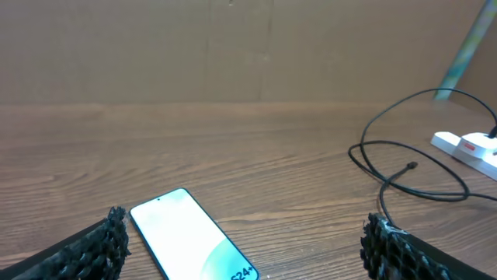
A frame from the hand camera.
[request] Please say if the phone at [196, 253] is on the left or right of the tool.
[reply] It's left for the phone at [196, 253].
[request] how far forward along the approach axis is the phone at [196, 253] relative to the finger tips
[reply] Something like 0.111 meters.
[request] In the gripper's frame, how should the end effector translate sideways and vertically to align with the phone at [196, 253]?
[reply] Move 0.054 meters to the left and 0.147 meters down.
